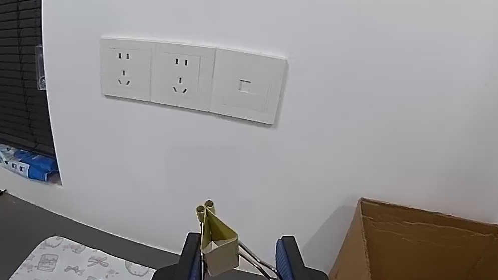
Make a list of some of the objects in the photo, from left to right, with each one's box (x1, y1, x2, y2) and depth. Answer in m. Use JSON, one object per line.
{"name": "white wall socket", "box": [100, 38, 155, 101], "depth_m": 0.387}
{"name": "white wall socket", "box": [150, 43, 216, 111], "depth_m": 0.379}
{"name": "white wall socket", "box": [211, 49, 288, 124], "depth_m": 0.370}

